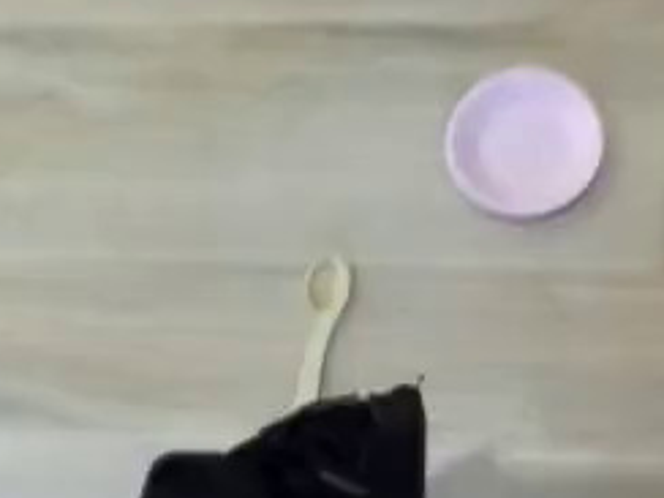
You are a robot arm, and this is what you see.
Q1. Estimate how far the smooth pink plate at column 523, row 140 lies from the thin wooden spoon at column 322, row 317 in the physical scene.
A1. approx. 0.134 meters

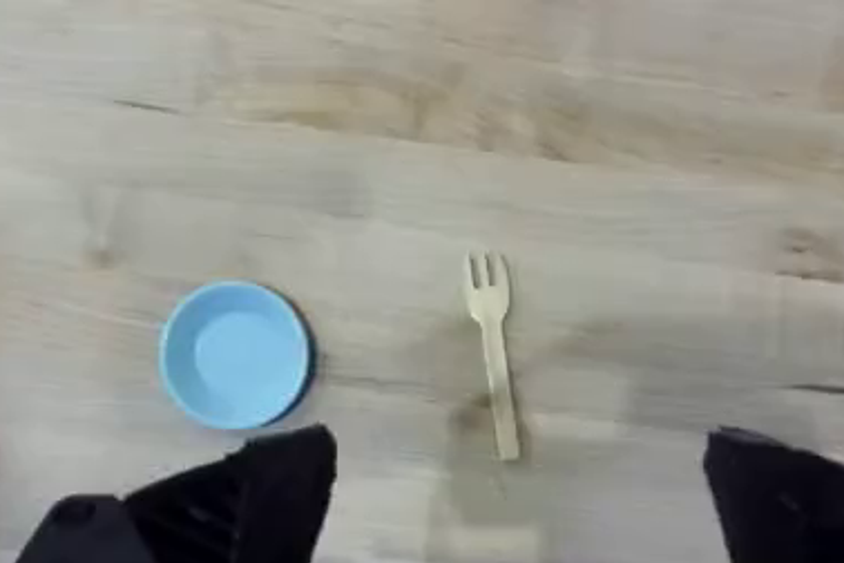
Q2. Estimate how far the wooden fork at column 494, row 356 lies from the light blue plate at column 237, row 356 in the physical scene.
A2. approx. 0.137 meters

